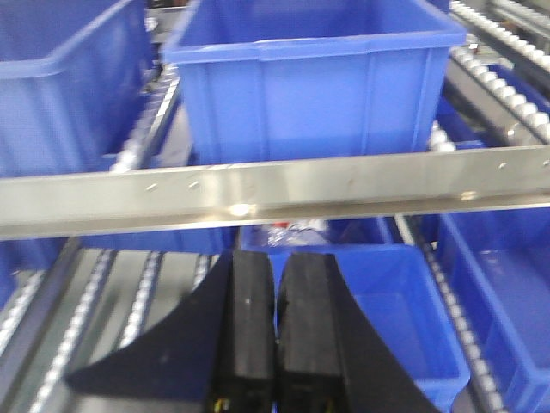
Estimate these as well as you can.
[request] What's the range from the camera to pixel [209, 144]? Answer in cm. Round it. Format: JSON
[reply] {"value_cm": 58}
[request] what is the distance from camera to pixel [406, 249] minus the distance to pixel [255, 176]
Answer in cm. Round it. Format: JSON
[reply] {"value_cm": 37}
[request] What's the distance to pixel [406, 48] from the camera position? Answer in cm. Round it. Format: JSON
[reply] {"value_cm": 50}
